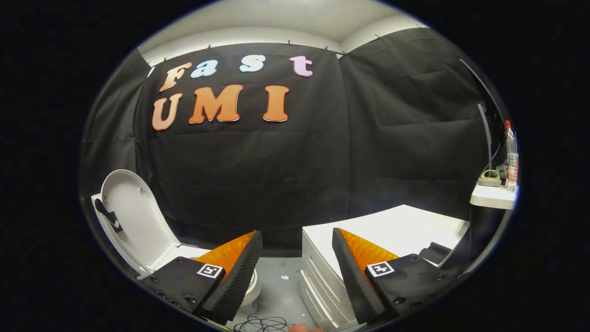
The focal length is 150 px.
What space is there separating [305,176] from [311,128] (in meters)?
0.408

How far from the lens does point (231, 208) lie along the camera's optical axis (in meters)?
1.025

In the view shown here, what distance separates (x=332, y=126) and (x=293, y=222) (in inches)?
35.68

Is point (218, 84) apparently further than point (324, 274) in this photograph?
Yes

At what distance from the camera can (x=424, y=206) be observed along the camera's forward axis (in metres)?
0.660

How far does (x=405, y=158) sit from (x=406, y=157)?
0.011 m

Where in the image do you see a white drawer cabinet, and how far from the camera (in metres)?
(397,226), 0.391 metres

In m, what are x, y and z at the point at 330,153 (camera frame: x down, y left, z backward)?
(-0.106, -0.263, -1.122)

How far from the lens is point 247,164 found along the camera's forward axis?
1.028 metres

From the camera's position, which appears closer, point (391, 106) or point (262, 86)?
point (391, 106)

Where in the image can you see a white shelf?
(492, 196)

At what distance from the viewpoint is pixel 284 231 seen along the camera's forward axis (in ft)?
3.635

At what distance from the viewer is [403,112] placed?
0.775 metres

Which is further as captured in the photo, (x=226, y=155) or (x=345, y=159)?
(x=345, y=159)

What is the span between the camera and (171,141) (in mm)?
910

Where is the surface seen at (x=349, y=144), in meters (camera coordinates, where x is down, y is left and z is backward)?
(-0.197, -0.430, -1.139)

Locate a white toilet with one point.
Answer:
[250,288]

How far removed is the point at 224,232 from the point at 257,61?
167.2cm

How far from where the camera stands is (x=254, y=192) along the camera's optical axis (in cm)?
104.6

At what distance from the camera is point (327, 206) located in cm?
114.8

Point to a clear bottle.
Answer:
(510, 156)
